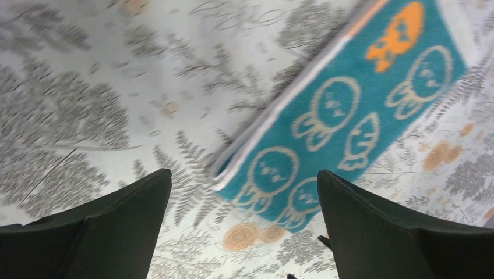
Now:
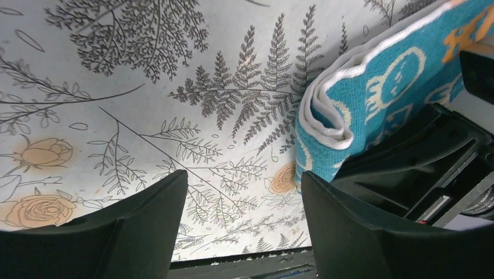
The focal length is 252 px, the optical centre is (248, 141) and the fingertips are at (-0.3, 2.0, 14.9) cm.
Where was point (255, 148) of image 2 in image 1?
[190, 226]
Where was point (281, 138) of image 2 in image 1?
[211, 213]
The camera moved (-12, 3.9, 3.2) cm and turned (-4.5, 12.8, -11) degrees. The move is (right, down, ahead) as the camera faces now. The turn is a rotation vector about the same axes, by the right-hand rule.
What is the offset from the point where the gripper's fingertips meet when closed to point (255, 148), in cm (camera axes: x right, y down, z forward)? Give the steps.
Same point in image 1: (190, 226)
Lens distortion: small
Corrected for the turn = (190, 226) rotated by (4.5, -12.8, 11) degrees = (114, 192)
Disparity in x = 114 - 255 = -141 px
Pixels from centre = 114 - 248 = -134 px
Depth = (focal length * move right - pixels from centre * move ahead) / disparity = (252 * (-12) - (-134) * 3.2) / (-141) = (-3024 - (-428.8)) / (-141) = -2595.2 / (-141) = 18.4 cm
Right of the camera = (x - centre x) * depth / focal length = (255 - 248) * 18.4 / 252 = 0.5 cm
Down from the camera = (y - centre y) * depth / focal length = (148 - 141) * 18.4 / 252 = 0.5 cm
Offset = (right, down, depth) - fingertips = (0.5, 0.5, 18.4) - (-0.3, 2.0, 14.9) = (0.8, -1.5, 3.5) cm
Between the fingers? no
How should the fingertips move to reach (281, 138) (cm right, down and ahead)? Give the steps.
Same point in image 1: (211, 213)
Lens distortion: small
Corrected for the turn = (211, 213) rotated by (4.5, -12.8, 11) degrees = (140, 182)
Disparity in x = 140 - 281 = -141 px
Pixels from centre = 140 - 248 = -108 px
Depth = (focal length * move right - pixels from centre * move ahead) / disparity = (252 * (-12) - (-108) * 3.2) / (-141) = (-3024 - (-345.6)) / (-141) = -2678.4 / (-141) = 19.0 cm
Right of the camera = (x - centre x) * depth / focal length = (281 - 248) * 19.0 / 252 = 2.5 cm
Down from the camera = (y - centre y) * depth / focal length = (138 - 141) * 19.0 / 252 = -0.2 cm
Offset = (right, down, depth) - fingertips = (2.5, -0.2, 19.0) - (-0.3, 2.0, 14.9) = (2.8, -2.2, 4.1) cm
Between the fingers? no
